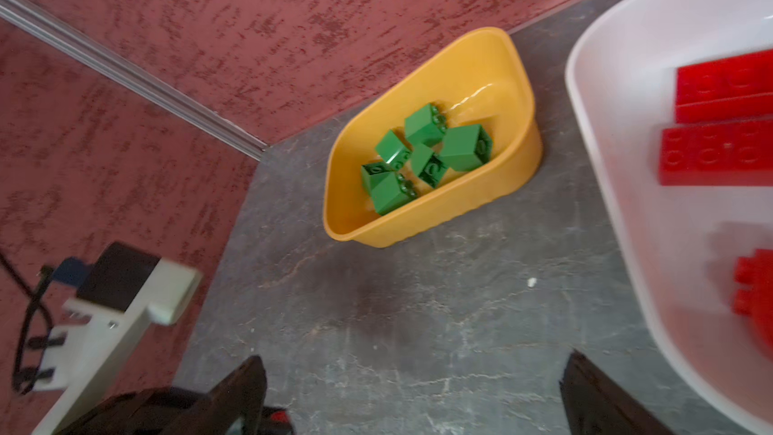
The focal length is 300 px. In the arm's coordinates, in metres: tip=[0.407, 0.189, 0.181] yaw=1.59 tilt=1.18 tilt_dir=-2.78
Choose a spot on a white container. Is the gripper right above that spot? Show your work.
White container: pixel (638, 56)
Spot straight below the gripper: (565, 396)
Gap right in the picture ≈ 0.121 m
Gap up in the picture ≈ 0.202 m
Picture right, in the arm's axes = (cos(yaw), sin(yaw)) = (cos(1.59), sin(1.59)) = (-0.019, 1.000)
Picture up, in the arm's axes = (-sin(yaw), cos(yaw)) = (-1.000, -0.019)
Move = gap right · picture right + gap up · picture up = 0.121 · (-0.019, 1.000) + 0.202 · (-1.000, -0.019) = (-0.204, 0.117) m
Target = tip + move = (0.407, 0.189) + (-0.204, 0.117) = (0.203, 0.306) m
Distance to move = √((-0.204)² + 0.117²) = 0.235 m
Lined up (within 0.02 m)? 0.235 ≥ 0.02, so no
